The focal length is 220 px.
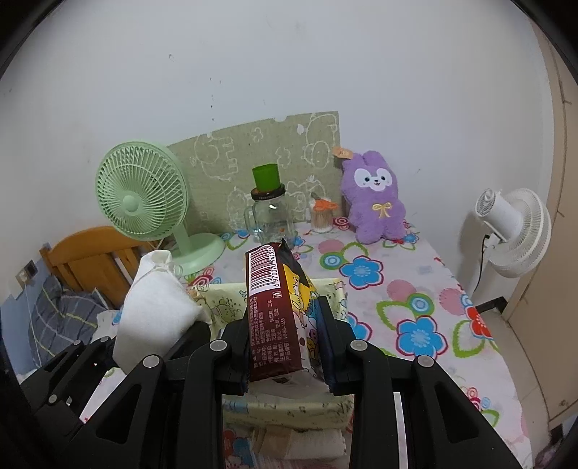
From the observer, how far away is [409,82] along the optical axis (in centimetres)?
38.9

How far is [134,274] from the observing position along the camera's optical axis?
690mm

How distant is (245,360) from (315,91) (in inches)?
21.55

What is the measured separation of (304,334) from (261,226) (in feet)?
1.293

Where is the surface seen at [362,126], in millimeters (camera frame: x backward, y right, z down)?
(-470, 187, -300)

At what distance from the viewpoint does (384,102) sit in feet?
1.407

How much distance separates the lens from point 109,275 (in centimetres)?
70.1

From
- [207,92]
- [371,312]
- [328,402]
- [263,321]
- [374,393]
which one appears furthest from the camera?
[207,92]

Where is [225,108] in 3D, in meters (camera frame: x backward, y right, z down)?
(-0.449, -0.151, -0.337)

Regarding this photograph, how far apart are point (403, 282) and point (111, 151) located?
581 millimetres

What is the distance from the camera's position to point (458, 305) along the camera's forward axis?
277mm

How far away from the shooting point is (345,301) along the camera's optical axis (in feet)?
0.729

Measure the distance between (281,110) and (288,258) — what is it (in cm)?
47.2

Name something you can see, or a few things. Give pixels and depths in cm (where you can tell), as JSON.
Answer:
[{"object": "floral tablecloth", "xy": [415, 306], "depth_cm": 30.1}, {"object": "pouch", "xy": [155, 306], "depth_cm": 11.4}, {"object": "purple plush bunny", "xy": [375, 202], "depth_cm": 44.2}, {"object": "white fan", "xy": [513, 231]}]

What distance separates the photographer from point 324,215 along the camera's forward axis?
1.670 ft

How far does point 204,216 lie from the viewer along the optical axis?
1.991 ft

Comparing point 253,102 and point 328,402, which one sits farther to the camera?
point 253,102
